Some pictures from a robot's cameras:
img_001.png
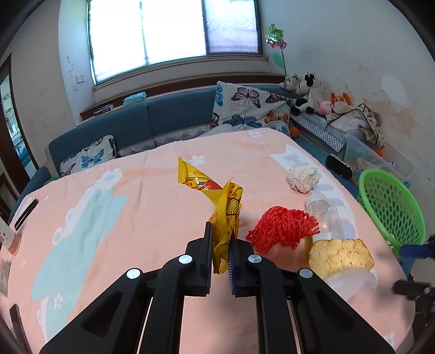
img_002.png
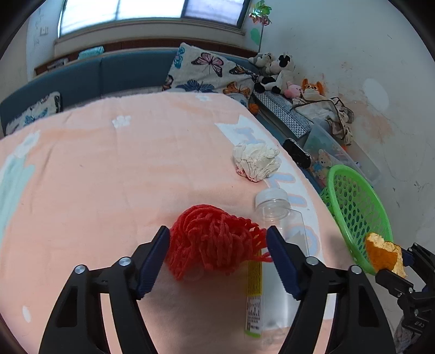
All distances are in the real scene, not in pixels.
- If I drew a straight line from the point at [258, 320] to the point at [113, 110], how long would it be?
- 40.3 centimeters
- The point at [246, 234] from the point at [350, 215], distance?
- 44.3 centimeters
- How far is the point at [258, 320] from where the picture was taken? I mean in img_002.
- 9.4 centimeters
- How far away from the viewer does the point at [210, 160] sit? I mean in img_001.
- 40.6 centimeters
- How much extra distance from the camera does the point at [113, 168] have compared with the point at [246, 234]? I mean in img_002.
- 7.0 centimeters
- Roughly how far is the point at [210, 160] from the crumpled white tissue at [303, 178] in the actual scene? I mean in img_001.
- 22.2 centimeters
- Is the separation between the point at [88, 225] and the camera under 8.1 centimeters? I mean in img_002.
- no
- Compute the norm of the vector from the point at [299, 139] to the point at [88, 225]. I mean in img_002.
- 96.3 centimeters
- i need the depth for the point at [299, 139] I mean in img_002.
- 83.2 centimeters
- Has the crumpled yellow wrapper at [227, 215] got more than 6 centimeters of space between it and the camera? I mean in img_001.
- yes
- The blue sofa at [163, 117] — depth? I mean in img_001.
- 108.0 centimeters
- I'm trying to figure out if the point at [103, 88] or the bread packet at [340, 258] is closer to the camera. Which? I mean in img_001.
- the bread packet at [340, 258]
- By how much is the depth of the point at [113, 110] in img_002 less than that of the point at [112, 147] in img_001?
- 75.0 centimeters
